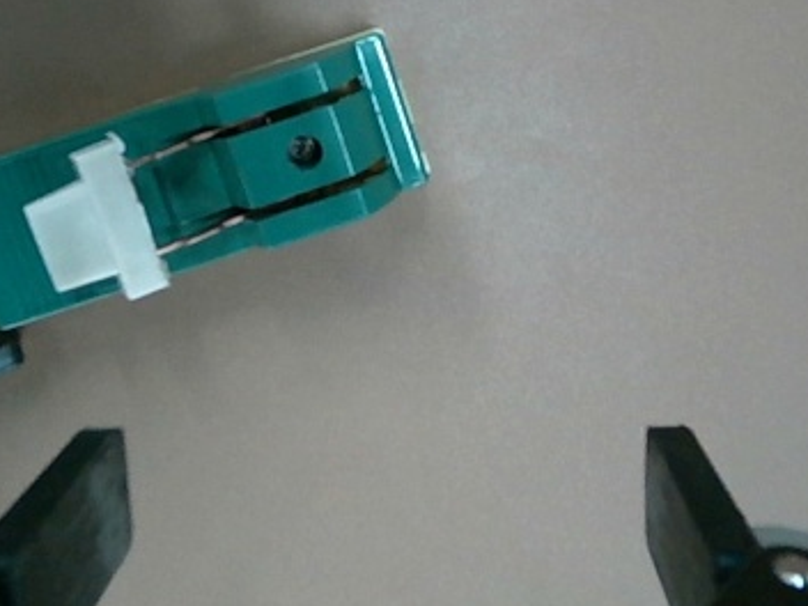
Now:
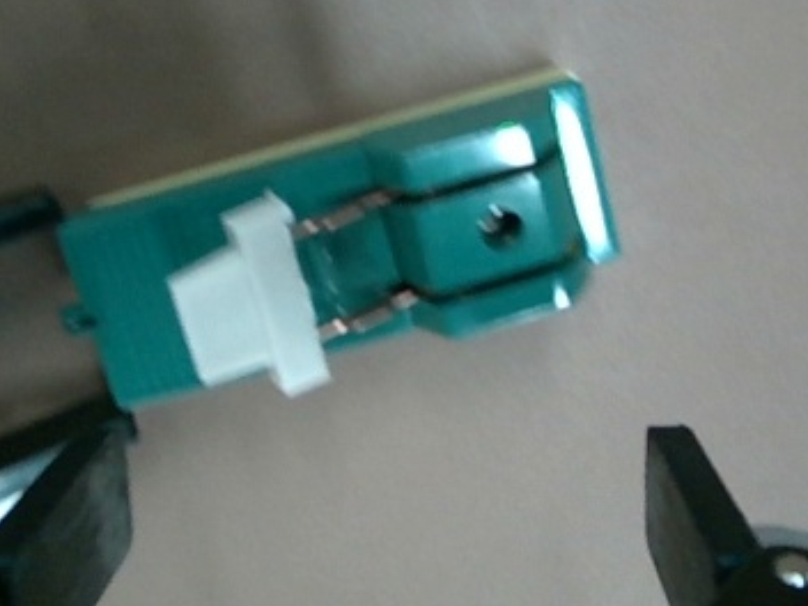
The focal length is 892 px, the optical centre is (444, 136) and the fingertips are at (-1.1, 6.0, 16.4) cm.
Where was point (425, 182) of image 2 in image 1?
[237, 117]
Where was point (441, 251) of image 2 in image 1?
[255, 174]
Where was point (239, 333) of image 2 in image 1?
[88, 252]
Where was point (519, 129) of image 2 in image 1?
[318, 69]
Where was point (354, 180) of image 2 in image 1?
[188, 123]
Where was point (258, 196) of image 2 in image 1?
[102, 138]
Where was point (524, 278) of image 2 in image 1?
[328, 193]
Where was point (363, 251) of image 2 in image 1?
[199, 182]
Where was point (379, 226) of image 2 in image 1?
[211, 159]
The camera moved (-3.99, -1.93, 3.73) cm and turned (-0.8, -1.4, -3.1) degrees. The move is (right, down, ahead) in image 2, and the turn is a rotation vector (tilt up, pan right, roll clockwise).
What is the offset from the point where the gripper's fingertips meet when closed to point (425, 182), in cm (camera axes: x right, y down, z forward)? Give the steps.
Match in image 1: (237, 117)
Lens distortion: small
Without the rotation = (237, 117) rotated by (0.8, 1.4, 3.1) degrees = (261, 94)
Shift in x = 261 - 425 = -164 px
Pixels from centre = 261 - 444 = -183 px
Depth = (focal length · move right - pixels from centre · move ahead) / shift = (892 · (-3.99) - (-183) · 3.73) / (-164) = (-3559.08 - (-682.59)) / (-164) = -2876.49 / (-164) = 17.5 cm
Right of the camera = (x - centre x) · depth / focal length = (425 - 444) · 17.5 / 892 = -0.4 cm
Down from the camera = (y - centre y) · depth / focal length = (182 - 136) · 17.5 / 892 = 0.9 cm
From the fingertips = (right, down, depth) - fingertips = (-0.4, 0.9, 17.5) - (-1.1, 6.0, 16.4) = (0.7, -5.1, 1.1) cm
Between the fingers? no
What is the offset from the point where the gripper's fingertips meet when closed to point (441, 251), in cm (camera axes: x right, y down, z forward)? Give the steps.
Match in image 1: (255, 174)
Lens distortion: small
Without the rotation = (255, 174) rotated by (0.8, 1.4, 3.1) degrees = (276, 152)
Shift in x = 276 - 441 = -165 px
Pixels from centre = 276 - 444 = -168 px
Depth = (focal length · move right - pixels from centre · move ahead) / shift = (892 · (-3.99) - (-168) · 3.73) / (-165) = (-3559.08 - (-626.64)) / (-165) = -2932.44 / (-165) = 17.8 cm
Right of the camera = (x - centre x) · depth / focal length = (441 - 444) · 17.8 / 892 = -0.1 cm
Down from the camera = (y - centre y) · depth / focal length = (251 - 136) · 17.8 / 892 = 2.3 cm
From the fingertips = (right, down, depth) - fingertips = (-0.1, 2.3, 17.8) - (-1.1, 6.0, 16.4) = (1.0, -3.7, 1.4) cm
Between the fingers? no
